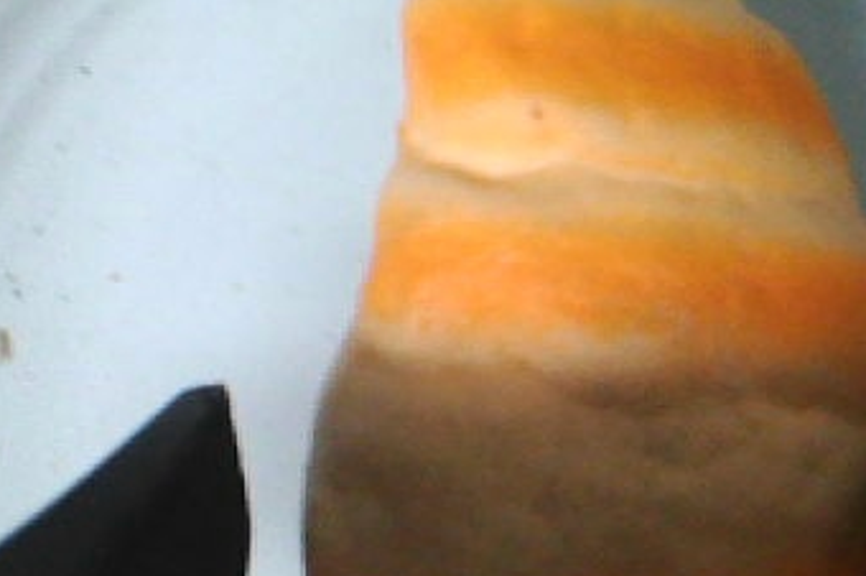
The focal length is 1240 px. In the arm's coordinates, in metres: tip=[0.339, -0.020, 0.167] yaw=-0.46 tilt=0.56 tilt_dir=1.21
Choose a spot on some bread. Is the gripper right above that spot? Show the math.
Bread: pixel (625, 391)
Going straight down, the gripper lands at: (600, 473)
Gap right in the picture ≈ 0.003 m
Gap up in the picture ≈ 0.007 m
Picture right, in the arm's axes = (cos(yaw), sin(yaw)) = (cos(-0.46), sin(-0.46)) = (0.896, -0.444)
Picture up, in the arm's axes = (-sin(yaw), cos(yaw)) = (0.444, 0.896)
Move = gap right * picture right + gap up * picture up = 0.003 * (0.896, -0.444) + 0.007 * (0.444, 0.896) = (0.006, 0.005) m
Goal = tip + move = (0.339, -0.020) + (0.006, 0.005) = (0.345, -0.015) m
Length of the move = sqrt(0.006^2 + 0.005^2) = 0.008 m
Lined up (within 0.02 m)? 0.008 < 0.02, so yes
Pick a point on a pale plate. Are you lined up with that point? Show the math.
Pale plate: pixel (82, 110)
Going straight down, the gripper lands at: (600, 473)
Gap right in the picture ≈ -0.077 m
Gap up in the picture ≈ 0.050 m
Picture right, in the arm's axes = (cos(yaw), sin(yaw)) = (cos(-0.46), sin(-0.46)) = (0.896, -0.444)
Picture up, in the arm's axes = (-sin(yaw), cos(yaw)) = (0.444, 0.896)
Move = gap right * picture right + gap up * picture up = -0.077 * (0.896, -0.444) + 0.050 * (0.444, 0.896) = (-0.047, 0.079) m
Goal = tip + move = (0.339, -0.020) + (-0.047, 0.079) = (0.292, 0.059) m
Length of the move = sqrt((-0.047)^2 + 0.079^2) = 0.092 m
Lined up (within 0.02 m)? 0.092 >= 0.02, so no
